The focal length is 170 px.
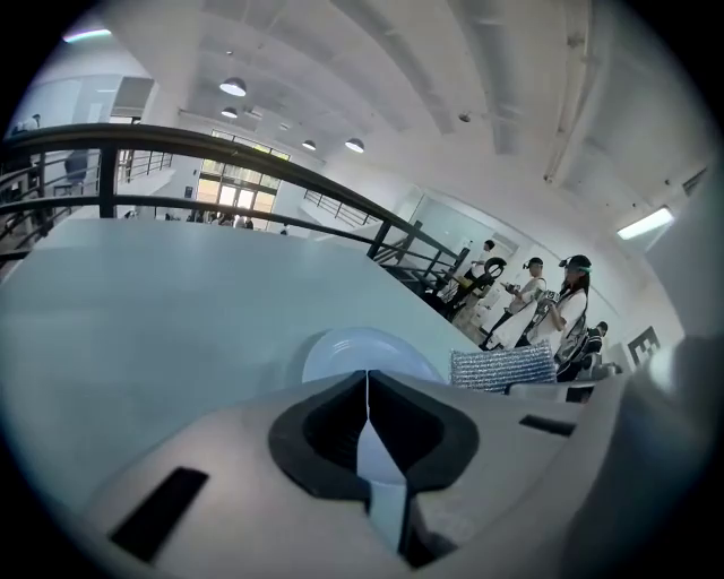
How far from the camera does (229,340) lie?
0.207 meters

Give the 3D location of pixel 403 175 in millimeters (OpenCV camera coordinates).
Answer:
(1118, -3138, 4259)

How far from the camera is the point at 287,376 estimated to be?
0.702 feet

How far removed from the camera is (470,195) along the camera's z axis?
326.8 centimetres

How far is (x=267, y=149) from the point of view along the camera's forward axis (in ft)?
16.555

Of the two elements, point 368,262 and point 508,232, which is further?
point 508,232

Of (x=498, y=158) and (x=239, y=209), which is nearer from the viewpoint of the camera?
(x=239, y=209)

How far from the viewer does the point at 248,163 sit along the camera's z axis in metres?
0.461

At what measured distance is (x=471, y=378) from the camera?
0.163 meters

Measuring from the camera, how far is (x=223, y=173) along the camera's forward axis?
4.653 meters

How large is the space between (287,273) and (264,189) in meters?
8.037

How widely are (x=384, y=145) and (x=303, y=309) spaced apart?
607.3 centimetres

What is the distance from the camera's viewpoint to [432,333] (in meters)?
0.518

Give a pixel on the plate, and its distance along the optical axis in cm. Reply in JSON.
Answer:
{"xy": [360, 352], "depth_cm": 28.9}

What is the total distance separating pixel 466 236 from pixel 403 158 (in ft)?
9.589

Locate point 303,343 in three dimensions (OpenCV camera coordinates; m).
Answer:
(-0.102, 0.096, 0.276)

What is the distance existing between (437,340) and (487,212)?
158.13 inches

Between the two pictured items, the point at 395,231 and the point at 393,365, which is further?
the point at 395,231
